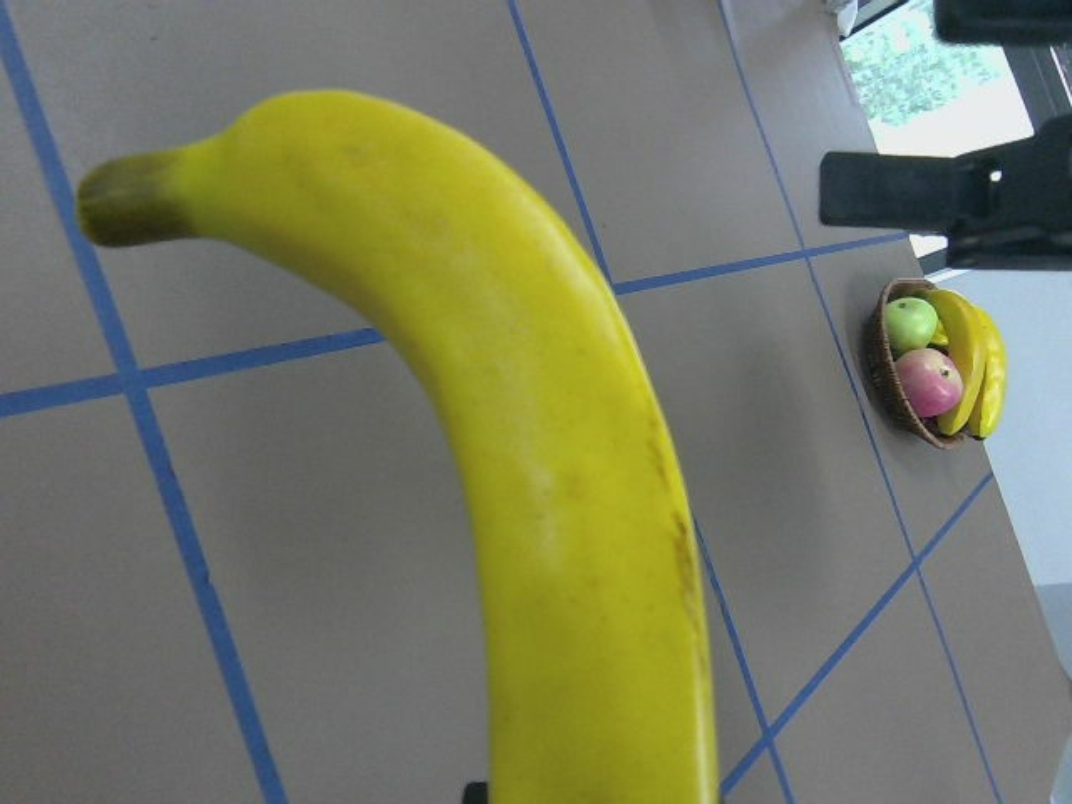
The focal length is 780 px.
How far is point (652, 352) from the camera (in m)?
0.676
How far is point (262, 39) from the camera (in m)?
0.477
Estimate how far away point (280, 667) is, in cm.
39.0
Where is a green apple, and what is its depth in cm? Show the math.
Pixel: (910, 317)
Edge pixels: (886, 331), (937, 315)
Size in pixels = sqrt((937 - 886)^2 + (331 - 315)^2) = 53 px
Actual size ≈ 6.6 cm
Depth = focal length * actual size / size in pixels = 780 * 6.6 / 53 = 97.1 cm
